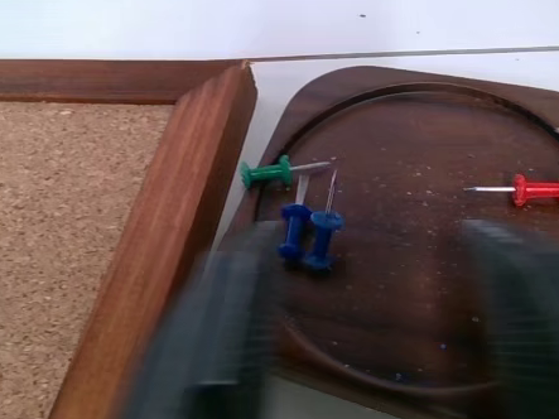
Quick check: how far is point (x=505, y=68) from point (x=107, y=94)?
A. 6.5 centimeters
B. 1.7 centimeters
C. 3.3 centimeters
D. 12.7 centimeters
D
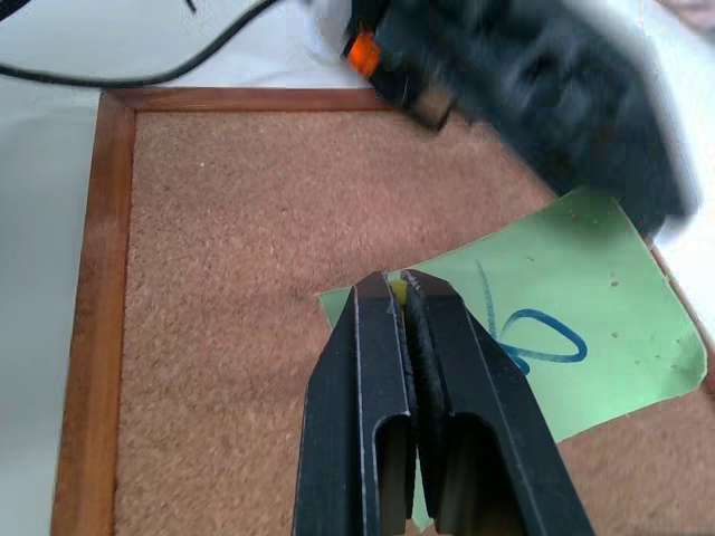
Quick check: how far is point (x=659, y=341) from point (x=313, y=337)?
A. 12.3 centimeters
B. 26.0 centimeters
A
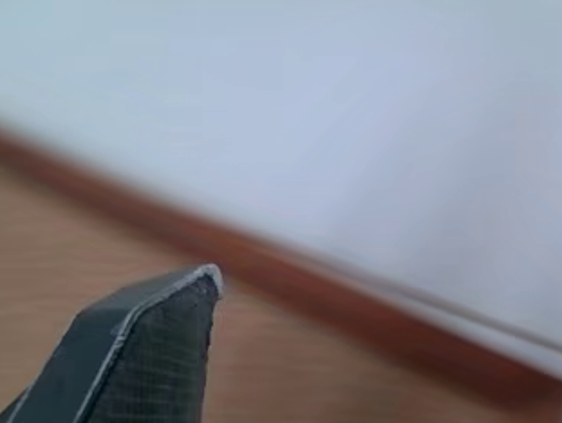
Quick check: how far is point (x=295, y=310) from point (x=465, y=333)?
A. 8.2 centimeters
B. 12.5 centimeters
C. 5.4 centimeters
C
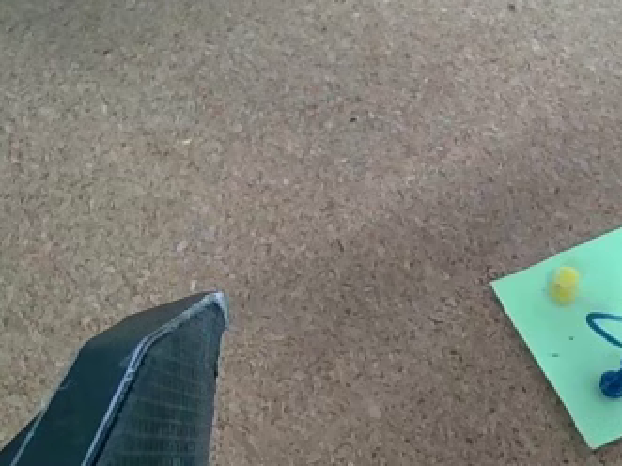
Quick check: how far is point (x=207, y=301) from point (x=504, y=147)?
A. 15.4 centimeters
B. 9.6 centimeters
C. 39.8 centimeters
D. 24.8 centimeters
A
